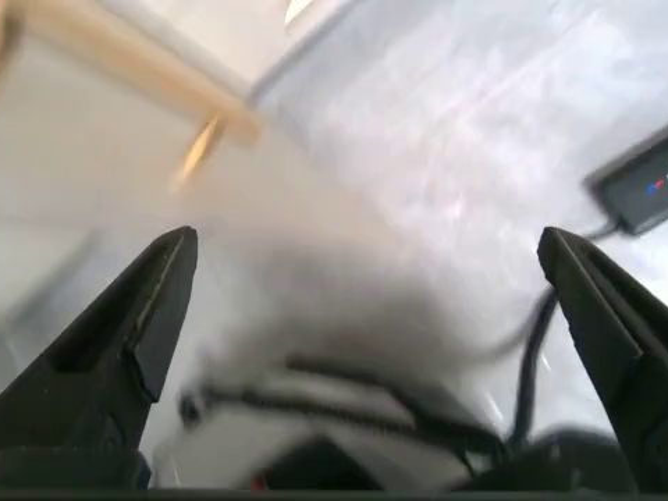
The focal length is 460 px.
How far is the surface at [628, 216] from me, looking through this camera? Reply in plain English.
Somewhere near 62.0 cm.
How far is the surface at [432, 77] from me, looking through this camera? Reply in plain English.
Somewhere near 76.1 cm.
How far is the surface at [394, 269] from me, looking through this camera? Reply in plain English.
Somewhere near 78.5 cm.
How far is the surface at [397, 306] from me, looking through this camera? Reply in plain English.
Somewhere near 78.4 cm.
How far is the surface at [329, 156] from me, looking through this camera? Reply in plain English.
Somewhere near 82.3 cm.
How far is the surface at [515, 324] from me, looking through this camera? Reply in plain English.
Somewhere near 72.5 cm.
